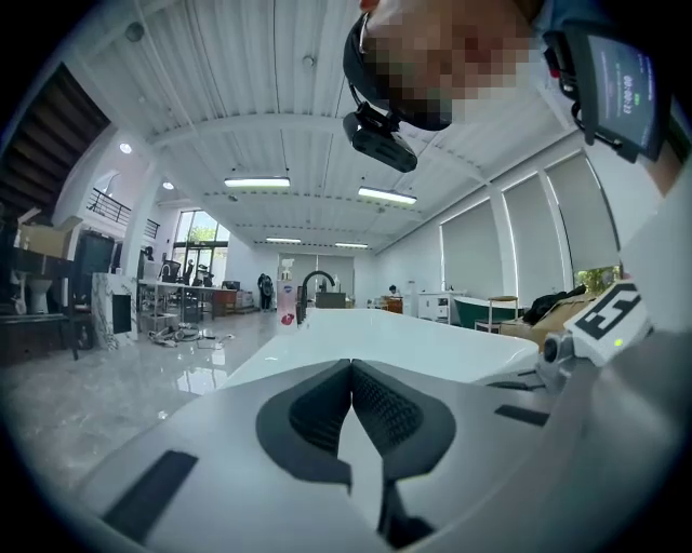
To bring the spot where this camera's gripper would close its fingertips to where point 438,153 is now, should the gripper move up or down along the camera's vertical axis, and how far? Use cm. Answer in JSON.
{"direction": "up", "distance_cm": 188.2}

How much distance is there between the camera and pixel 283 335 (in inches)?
19.20

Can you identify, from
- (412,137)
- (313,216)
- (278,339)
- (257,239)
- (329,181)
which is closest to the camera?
(278,339)

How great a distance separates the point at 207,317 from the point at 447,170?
247.47 inches

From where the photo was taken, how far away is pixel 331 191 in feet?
10.608

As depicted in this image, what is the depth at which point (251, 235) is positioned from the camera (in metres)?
4.935

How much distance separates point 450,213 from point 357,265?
3319 mm

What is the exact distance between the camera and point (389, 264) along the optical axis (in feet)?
19.261

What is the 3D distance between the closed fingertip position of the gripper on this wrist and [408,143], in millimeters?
2640

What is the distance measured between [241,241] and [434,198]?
5895 mm

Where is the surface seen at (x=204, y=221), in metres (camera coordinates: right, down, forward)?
(-5.251, -2.007, 4.645)

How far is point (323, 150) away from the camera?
2.145 metres

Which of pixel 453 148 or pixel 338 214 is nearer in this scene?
pixel 453 148

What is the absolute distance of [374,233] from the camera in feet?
18.022

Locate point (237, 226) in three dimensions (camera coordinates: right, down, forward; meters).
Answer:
(-3.625, -1.648, 4.582)

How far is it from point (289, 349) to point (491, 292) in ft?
11.255

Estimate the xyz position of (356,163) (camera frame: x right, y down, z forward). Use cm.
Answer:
(12.4, -191.2, 242.5)

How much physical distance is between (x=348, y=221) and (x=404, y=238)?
6.321 feet

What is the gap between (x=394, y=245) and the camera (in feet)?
18.562

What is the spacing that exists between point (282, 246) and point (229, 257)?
6.390 feet

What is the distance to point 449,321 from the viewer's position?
2796 millimetres

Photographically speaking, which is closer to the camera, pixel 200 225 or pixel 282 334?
pixel 282 334

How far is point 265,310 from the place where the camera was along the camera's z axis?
523.5cm

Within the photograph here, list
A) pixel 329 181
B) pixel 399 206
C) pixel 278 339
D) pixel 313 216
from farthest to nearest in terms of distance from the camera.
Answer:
pixel 313 216 → pixel 399 206 → pixel 329 181 → pixel 278 339

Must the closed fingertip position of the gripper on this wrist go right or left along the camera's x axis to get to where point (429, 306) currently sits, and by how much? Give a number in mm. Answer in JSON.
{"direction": "right", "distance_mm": 1753}

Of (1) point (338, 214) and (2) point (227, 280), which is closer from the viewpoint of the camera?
(1) point (338, 214)

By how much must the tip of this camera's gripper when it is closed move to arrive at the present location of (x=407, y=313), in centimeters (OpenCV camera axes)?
(161.3, 98.1, 423.3)
